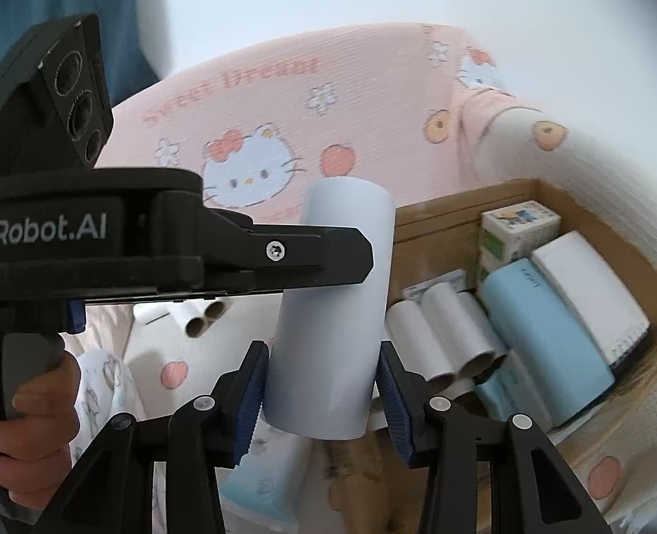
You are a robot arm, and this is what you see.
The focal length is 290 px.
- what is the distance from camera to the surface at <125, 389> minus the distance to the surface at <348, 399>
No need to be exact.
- Close to 21 centimetres.
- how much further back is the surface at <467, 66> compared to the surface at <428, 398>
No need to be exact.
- It's 31 centimetres deeper.
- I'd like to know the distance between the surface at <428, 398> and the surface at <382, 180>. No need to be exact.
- Straight line: 50 centimetres.
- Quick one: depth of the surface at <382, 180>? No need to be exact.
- The camera is 53 centimetres from the surface at <382, 180>.
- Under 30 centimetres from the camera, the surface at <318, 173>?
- no
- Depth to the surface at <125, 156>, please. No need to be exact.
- 46 centimetres.
